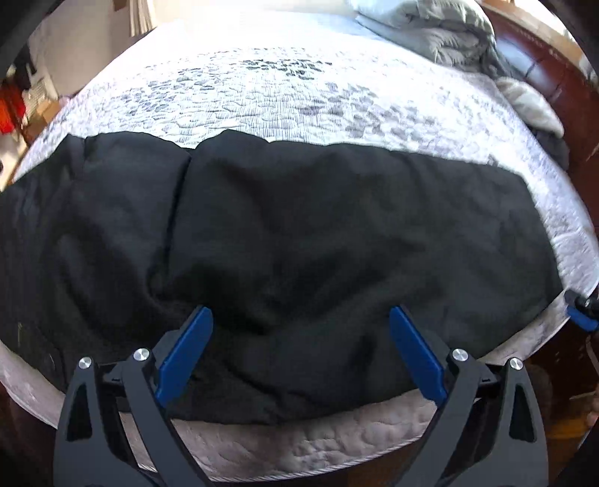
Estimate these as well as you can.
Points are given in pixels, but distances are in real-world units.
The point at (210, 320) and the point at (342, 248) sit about 0.09 m from each other.
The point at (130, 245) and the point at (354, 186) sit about 0.15 m from each other.
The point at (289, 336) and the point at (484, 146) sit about 0.44 m from each other.
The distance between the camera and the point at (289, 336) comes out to 0.12 m.
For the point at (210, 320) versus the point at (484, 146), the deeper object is the point at (484, 146).
